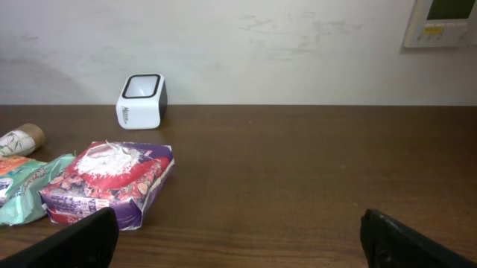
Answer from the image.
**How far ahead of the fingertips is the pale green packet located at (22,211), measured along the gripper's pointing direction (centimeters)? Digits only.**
14.5

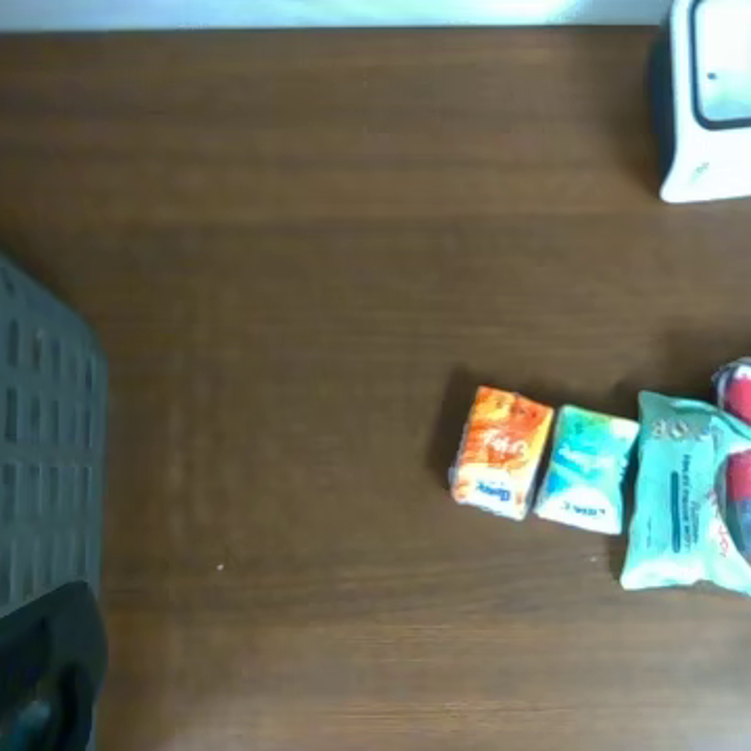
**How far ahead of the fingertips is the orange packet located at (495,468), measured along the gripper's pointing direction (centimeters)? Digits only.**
28.7

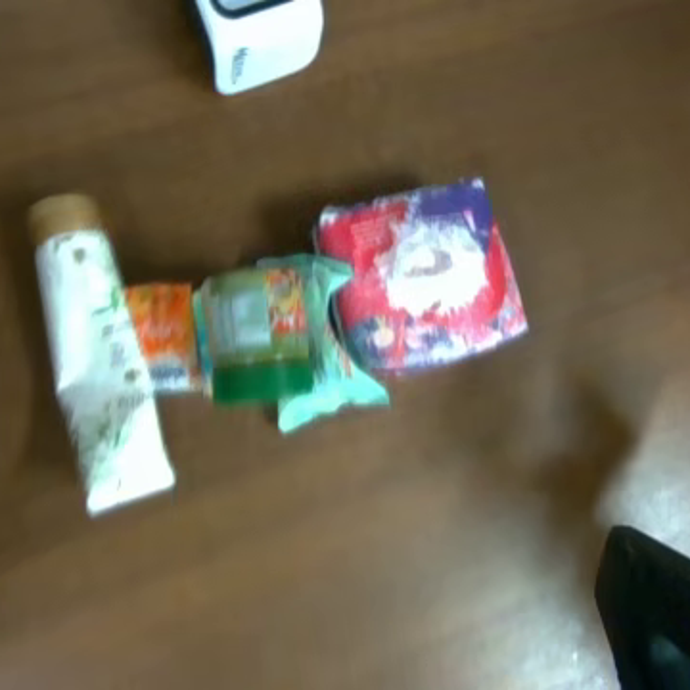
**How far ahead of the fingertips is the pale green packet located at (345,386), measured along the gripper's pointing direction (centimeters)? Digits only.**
30.9

